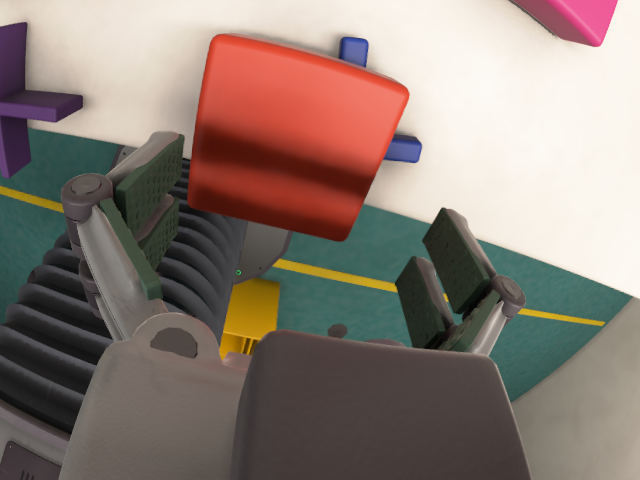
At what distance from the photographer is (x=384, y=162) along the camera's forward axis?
187 millimetres

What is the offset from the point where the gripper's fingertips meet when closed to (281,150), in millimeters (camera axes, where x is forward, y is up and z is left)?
(0, 31, 11)

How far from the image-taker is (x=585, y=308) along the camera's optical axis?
1714 mm

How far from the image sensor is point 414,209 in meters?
0.209

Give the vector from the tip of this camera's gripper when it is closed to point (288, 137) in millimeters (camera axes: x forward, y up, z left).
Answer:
(-4, 36, 7)

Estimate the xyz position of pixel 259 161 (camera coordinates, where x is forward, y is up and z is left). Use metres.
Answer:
(0.138, 0.036, 0.028)

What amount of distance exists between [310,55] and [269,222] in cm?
8.5

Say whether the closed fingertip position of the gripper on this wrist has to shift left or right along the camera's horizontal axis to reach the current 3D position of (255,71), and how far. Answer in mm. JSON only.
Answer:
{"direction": "left", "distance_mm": 20}

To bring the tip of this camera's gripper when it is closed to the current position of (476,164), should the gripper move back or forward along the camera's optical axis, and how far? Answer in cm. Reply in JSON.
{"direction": "forward", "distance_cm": 5.2}

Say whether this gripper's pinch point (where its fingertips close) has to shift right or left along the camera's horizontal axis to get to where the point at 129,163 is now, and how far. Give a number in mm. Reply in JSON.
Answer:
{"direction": "left", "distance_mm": 52}

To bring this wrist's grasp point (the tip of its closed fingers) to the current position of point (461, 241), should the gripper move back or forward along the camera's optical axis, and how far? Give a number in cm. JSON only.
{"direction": "back", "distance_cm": 2.2}

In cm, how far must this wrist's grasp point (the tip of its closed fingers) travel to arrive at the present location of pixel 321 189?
2.1

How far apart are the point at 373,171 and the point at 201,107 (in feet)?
0.276

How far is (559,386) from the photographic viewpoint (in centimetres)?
225.1

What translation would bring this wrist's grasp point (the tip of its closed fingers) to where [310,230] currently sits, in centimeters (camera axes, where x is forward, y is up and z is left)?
(2.8, -0.4, -0.2)

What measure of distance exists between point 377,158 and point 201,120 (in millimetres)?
82

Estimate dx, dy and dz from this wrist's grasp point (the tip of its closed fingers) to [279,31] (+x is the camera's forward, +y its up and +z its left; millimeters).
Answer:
(2, 100, 14)

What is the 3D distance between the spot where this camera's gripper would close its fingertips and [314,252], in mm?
1145

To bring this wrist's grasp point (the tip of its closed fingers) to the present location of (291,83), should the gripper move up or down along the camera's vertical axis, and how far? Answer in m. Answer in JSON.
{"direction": "up", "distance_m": 0.055}

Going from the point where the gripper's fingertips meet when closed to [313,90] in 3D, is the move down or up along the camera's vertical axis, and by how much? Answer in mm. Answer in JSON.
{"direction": "up", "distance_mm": 52}
